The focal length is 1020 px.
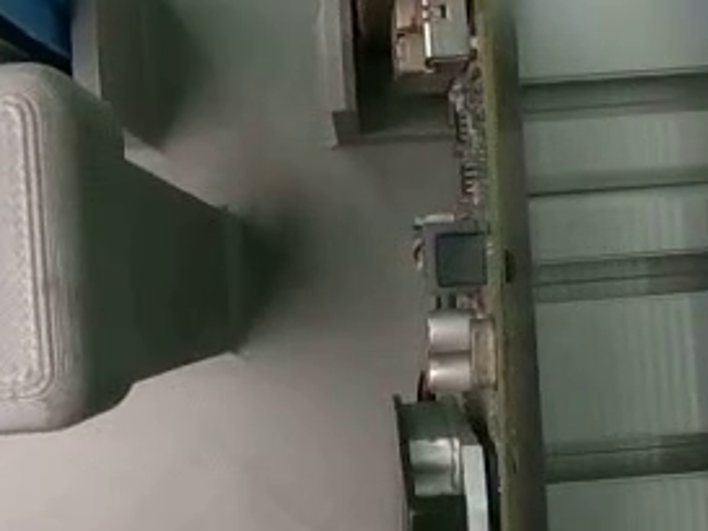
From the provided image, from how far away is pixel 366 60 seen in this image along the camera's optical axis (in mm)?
209

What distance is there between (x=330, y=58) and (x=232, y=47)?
0.038m

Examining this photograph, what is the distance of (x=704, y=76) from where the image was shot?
0.220 m

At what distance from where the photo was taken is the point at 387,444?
21.7 cm

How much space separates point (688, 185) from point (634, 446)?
0.192ft

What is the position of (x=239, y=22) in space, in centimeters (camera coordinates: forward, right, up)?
(22.1, -2.4, 5.2)

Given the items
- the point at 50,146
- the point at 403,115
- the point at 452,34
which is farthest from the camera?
the point at 403,115

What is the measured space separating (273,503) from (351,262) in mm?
54

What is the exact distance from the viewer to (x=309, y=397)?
21.8 centimetres

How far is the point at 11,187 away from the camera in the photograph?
0.256 ft

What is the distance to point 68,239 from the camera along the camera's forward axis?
7.9 centimetres

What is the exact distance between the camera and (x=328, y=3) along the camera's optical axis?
18.8 centimetres

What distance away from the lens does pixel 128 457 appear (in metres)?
0.218

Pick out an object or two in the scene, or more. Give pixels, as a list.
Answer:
- card (468, 317)

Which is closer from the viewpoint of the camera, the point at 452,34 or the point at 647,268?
the point at 452,34

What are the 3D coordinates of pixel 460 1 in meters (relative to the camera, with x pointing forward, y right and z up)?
(0.142, 0.015, 0.036)

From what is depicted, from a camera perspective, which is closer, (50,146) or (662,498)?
(50,146)
